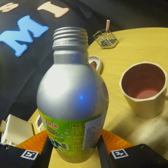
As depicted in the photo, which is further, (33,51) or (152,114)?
(33,51)

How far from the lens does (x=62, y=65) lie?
0.247 ft

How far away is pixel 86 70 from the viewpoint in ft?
0.253

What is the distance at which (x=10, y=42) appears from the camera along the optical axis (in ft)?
1.566

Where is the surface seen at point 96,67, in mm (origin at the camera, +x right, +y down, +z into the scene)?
(58, -85, 419)

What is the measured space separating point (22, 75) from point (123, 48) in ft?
2.105

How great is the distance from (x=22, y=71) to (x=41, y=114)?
63.2 cm

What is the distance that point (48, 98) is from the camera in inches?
2.66

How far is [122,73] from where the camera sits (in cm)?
32.9

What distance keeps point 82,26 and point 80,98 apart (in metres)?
0.898

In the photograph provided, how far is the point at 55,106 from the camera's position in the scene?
0.065m

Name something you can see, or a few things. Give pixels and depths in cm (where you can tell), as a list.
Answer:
- little white dish (95, 62): 45.2 cm
- cup (144, 90): 20.9 cm
- wooden table (149, 48): 31.9 cm
- bottle (72, 98): 6.6 cm
- small wire rack (106, 39)

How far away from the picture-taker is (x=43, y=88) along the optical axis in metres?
0.072

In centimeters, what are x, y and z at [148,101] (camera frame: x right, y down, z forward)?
(9.9, 2.8, 12.3)

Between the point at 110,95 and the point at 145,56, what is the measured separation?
231mm

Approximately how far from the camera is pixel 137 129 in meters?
0.178

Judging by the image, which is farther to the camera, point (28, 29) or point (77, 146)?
point (28, 29)

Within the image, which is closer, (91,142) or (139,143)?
(91,142)
